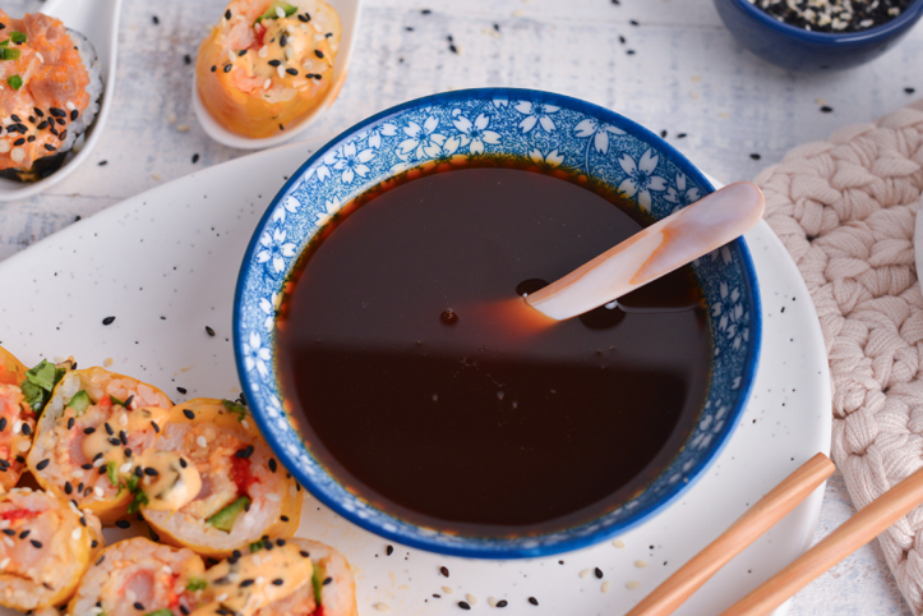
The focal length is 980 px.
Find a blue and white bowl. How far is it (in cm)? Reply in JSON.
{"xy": [502, 138], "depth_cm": 23.0}
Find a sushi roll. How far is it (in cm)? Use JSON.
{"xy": [215, 481], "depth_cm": 20.8}
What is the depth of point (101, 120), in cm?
26.6
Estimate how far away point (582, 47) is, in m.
0.29
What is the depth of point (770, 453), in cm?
22.4
